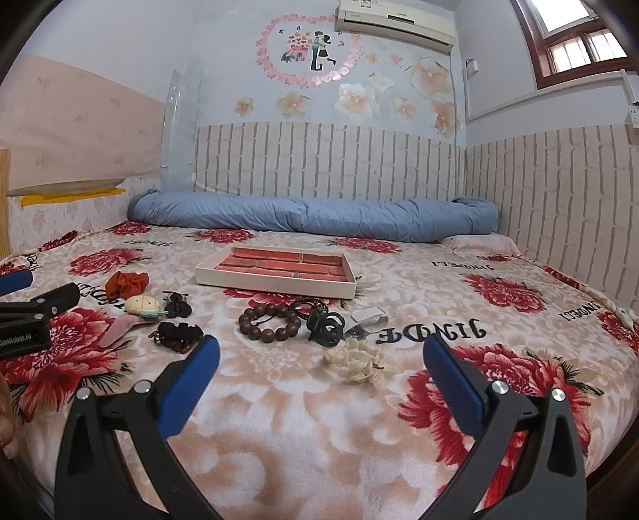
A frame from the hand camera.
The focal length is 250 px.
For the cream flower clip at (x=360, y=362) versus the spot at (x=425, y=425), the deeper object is the cream flower clip at (x=360, y=362).
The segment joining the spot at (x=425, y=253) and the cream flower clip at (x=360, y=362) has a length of 78.0 centimetres.
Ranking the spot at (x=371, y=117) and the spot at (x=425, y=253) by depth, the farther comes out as the spot at (x=371, y=117).
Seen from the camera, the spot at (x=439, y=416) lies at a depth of 18.5 centimetres.
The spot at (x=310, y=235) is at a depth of 105.3 centimetres.
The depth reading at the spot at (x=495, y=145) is 103.6 centimetres.
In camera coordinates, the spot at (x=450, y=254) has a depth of 92.7 centimetres.
